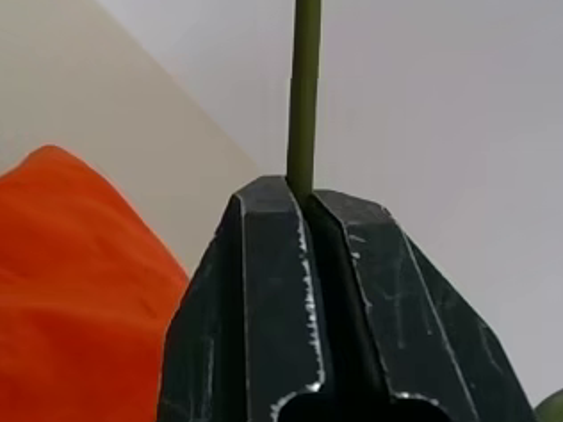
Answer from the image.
Give the 3D distance separating the spot at pixel (440, 77) and the spot at pixel (261, 335). (in inches)
Answer: Straight line: 22.3 inches.
The spot at pixel (186, 130) or the spot at pixel (261, 335), which one's closer?
Answer: Pretty sure it's the spot at pixel (261, 335).
Camera-to-spot at pixel (57, 264) range? (in inches)
Answer: Estimated at 10.8 inches.
What is the depth value of the spot at pixel (15, 314)? (in inches)
Answer: It's about 9.1 inches away.
distance camera the spot at pixel (323, 378)
(in inches)
Answer: 2.4 inches, roughly.
What's the as-the-crow-flies distance from the spot at pixel (186, 130) to the spot at pixel (57, 264)? (in inches)
Answer: They're about 13.3 inches apart.
Depth to the spot at pixel (481, 70), please. (in inches)
Answer: Around 23.0 inches.
How far off is the spot at pixel (440, 77) from whoever took this picture? (in inches)
Answer: Roughly 23.6 inches from the viewpoint.
